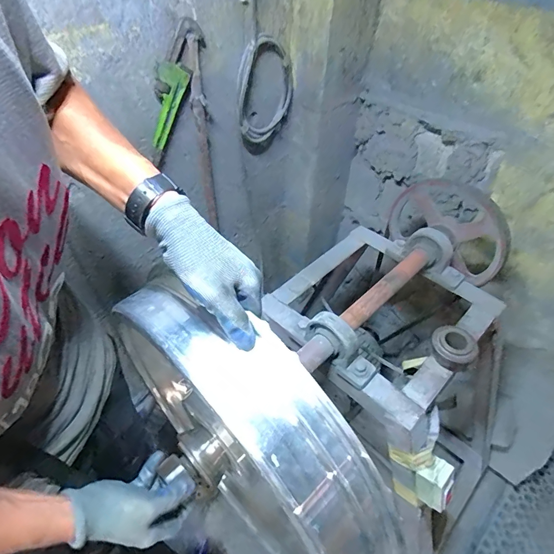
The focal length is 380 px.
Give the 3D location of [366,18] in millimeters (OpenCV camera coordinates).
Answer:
(211, -609, 888)

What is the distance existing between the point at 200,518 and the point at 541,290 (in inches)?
43.15

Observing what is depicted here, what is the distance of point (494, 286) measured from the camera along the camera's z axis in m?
1.048

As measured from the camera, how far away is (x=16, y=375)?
33.6 centimetres

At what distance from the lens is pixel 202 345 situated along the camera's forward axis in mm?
389

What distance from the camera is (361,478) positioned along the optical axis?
0.367 metres

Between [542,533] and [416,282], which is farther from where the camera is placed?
[416,282]

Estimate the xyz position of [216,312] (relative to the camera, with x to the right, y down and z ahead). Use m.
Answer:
(-0.057, 0.033, 0.356)

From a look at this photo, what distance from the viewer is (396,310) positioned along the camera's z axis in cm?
137.8

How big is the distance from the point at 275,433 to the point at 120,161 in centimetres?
29.8

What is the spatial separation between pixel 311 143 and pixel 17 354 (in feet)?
2.993

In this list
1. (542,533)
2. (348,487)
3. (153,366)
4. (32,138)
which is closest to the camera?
(32,138)

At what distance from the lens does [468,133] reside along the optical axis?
2.988 feet

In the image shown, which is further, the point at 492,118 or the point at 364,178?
the point at 364,178

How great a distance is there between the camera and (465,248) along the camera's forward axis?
3.391 feet

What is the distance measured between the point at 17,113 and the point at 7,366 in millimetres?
202

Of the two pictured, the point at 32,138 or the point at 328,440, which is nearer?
the point at 32,138

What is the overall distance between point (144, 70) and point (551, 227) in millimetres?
950

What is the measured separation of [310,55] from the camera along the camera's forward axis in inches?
33.93

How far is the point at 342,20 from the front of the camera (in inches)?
32.51

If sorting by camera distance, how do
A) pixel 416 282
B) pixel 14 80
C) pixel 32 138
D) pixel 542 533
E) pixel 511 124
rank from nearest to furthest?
1. pixel 14 80
2. pixel 32 138
3. pixel 511 124
4. pixel 542 533
5. pixel 416 282

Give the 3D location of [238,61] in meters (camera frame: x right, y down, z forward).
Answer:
(-0.082, -0.460, 0.805)

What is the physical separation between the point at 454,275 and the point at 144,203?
0.691 m
